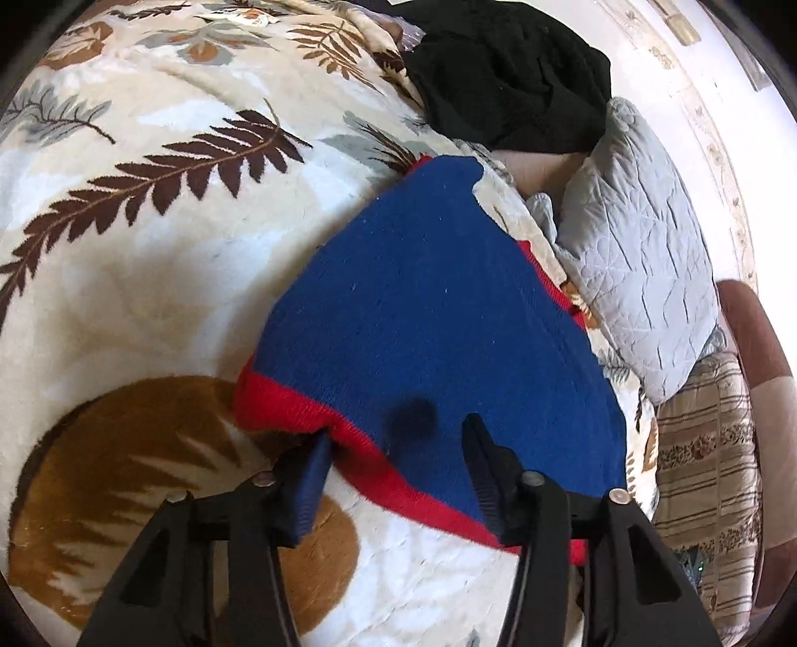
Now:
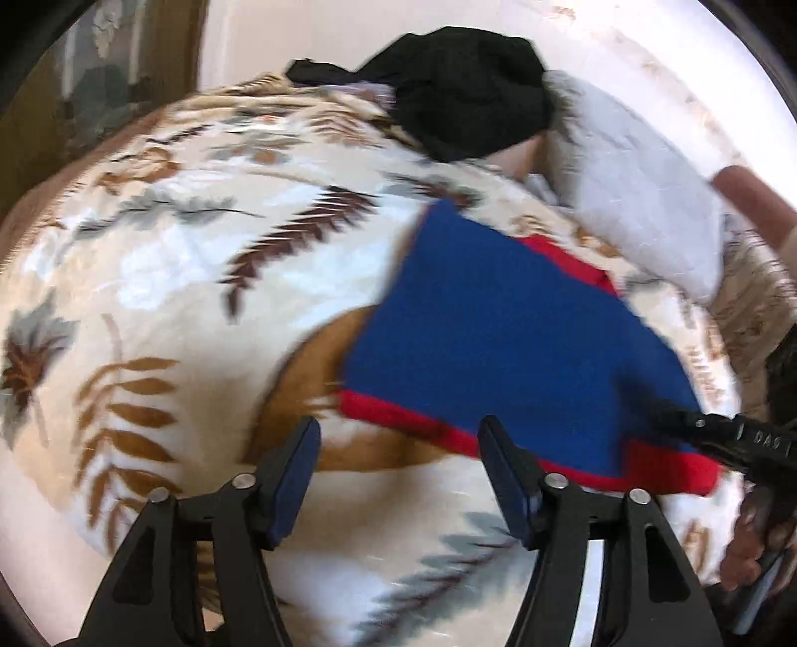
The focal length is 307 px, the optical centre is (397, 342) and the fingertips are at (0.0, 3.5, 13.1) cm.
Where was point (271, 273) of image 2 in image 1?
[51, 264]
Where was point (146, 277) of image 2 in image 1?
out of view
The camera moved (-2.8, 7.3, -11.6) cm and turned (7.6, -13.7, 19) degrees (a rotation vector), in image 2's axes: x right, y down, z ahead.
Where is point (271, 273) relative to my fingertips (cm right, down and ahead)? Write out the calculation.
Match in image 1: (51, 264)
Lens distortion: too large to triangulate
Estimated depth ≈ 20.7 cm
Right of the camera ≈ -9.2 cm
Down from the camera ≈ -5.1 cm
From the fingertips = (right, down, depth) − fingertips = (-9.2, -5.1, 20.7) − (0.0, 3.5, 13.1) = (-9.2, -8.6, 7.6) cm
Between the fingers? no
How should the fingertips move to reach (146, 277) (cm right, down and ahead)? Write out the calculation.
Match in image 1: out of view, so can't triangulate
Estimated depth ≈ 16.8 cm
Right of the camera ≈ -18.7 cm
Down from the camera ≈ -4.9 cm
From the fingertips = (right, down, depth) − fingertips = (-18.7, -4.9, 16.8) − (0.0, 3.5, 13.1) = (-18.7, -8.4, 3.7) cm
Between the fingers? no
